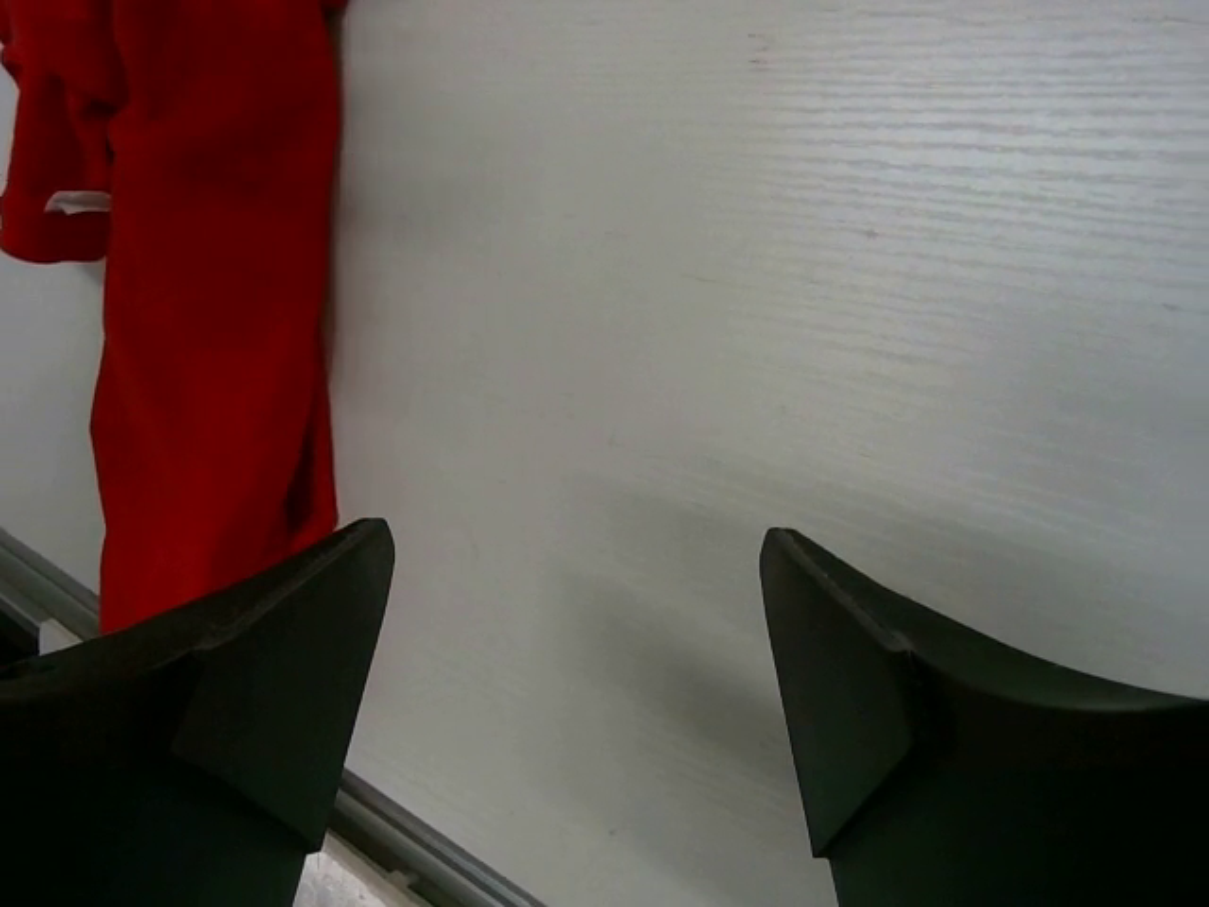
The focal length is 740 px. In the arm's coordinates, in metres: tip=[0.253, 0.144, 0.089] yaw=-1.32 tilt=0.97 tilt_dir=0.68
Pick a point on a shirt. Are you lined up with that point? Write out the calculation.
Shirt: pixel (218, 359)
Spot straight below the gripper: (720, 513)
Gap right in the image ≈ -0.198 m
Gap up in the image ≈ 0.050 m
Image right, in the arm's axes = (cos(yaw), sin(yaw)) = (cos(-1.32), sin(-1.32)) = (0.248, -0.969)
Image up, in the arm's axes = (-sin(yaw), cos(yaw)) = (0.969, 0.248)
Move = gap right × image right + gap up × image up = -0.198 × (0.248, -0.969) + 0.050 × (0.969, 0.248) = (-0.001, 0.204) m
Target = tip + move = (0.253, 0.144) + (-0.001, 0.204) = (0.252, 0.348) m
Length of the move = √((-0.001)² + 0.204²) = 0.204 m
Lined up (within 0.02 m)? 0.204 ≥ 0.02, so no
